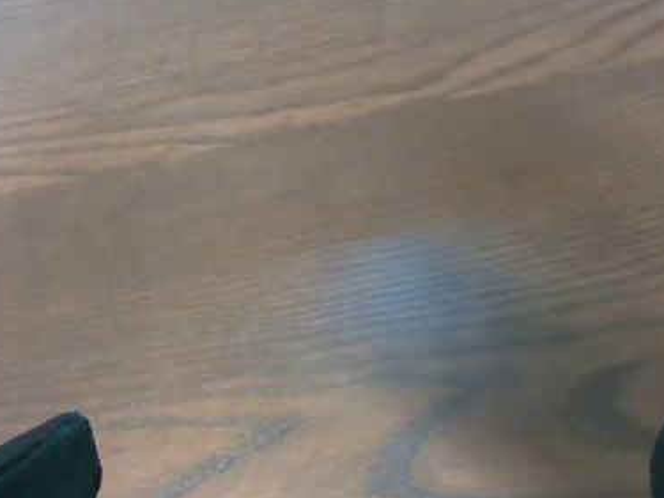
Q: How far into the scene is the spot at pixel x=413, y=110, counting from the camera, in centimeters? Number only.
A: 35.1
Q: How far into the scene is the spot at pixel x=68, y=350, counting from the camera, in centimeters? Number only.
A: 31.7
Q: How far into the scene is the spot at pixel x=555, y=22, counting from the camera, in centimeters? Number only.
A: 36.4
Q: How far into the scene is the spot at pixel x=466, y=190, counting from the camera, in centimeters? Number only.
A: 31.5
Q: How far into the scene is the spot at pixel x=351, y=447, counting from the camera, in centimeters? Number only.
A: 26.0
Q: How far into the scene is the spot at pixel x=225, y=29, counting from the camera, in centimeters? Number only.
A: 42.5
